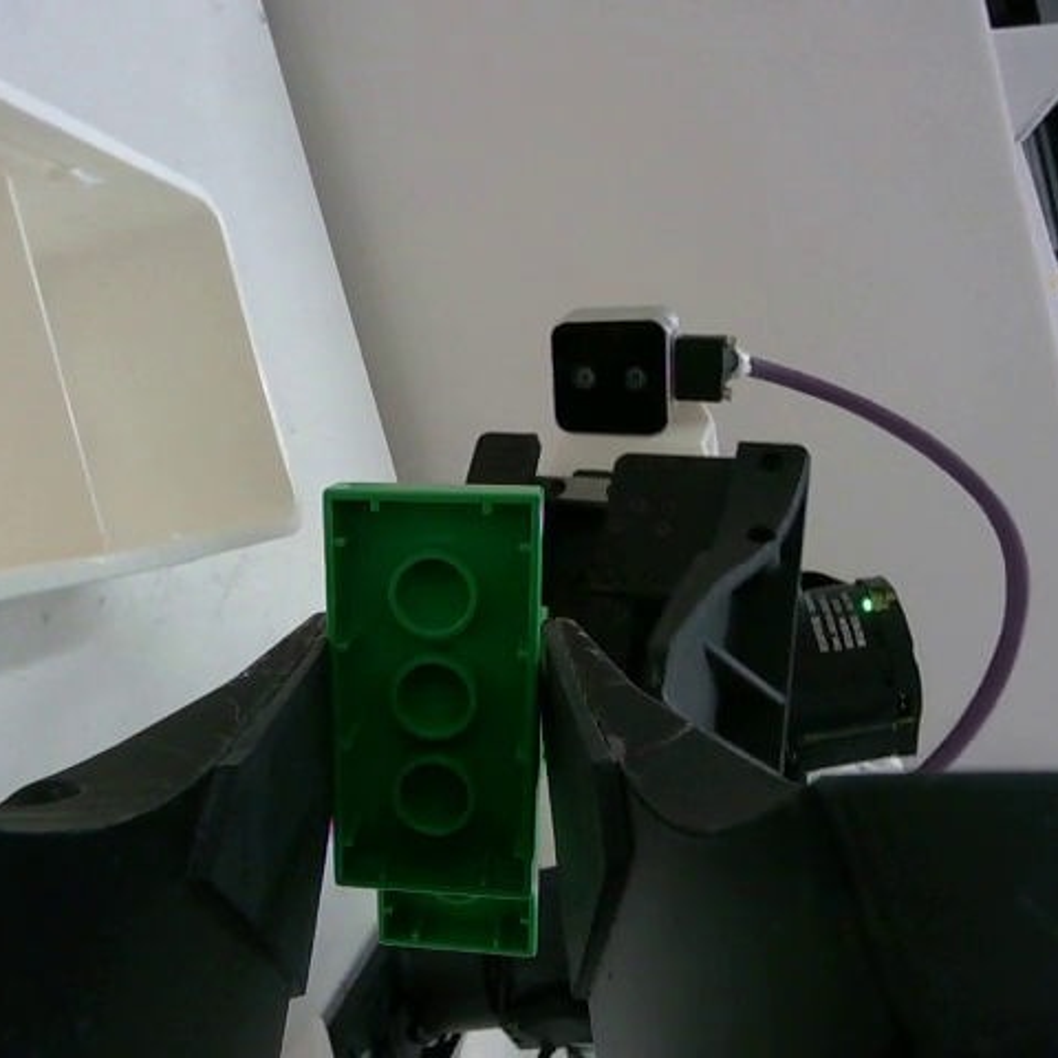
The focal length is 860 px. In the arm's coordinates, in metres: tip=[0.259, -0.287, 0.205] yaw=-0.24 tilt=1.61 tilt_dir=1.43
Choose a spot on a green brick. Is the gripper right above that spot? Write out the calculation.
Green brick: pixel (433, 567)
Where the gripper would land: left of the image
Gap right in the image ~ -0.022 m (measured in the arm's xy plane; from this camera angle, the point appears right of the landing spot)
Gap up in the image ~ -0.005 m
Image right, in the arm's axes = (cos(yaw), sin(yaw)) = (cos(-0.24), sin(-0.24)) = (0.971, -0.238)
Image up, in the arm's axes = (-sin(yaw), cos(yaw)) = (0.238, 0.971)
Move = gap right * image right + gap up * image up = -0.022 * (0.971, -0.238) + (-0.005) * (0.238, 0.971) = (-0.023, 0.000) m
Goal = tip + move = (0.259, -0.287) + (-0.023, 0.000) = (0.236, -0.287) m
Length of the move = sqrt((-0.023)**2 + 0.000**2) = 0.023 m
Lined up (within 0.02 m)? 0.023 >= 0.02, so no
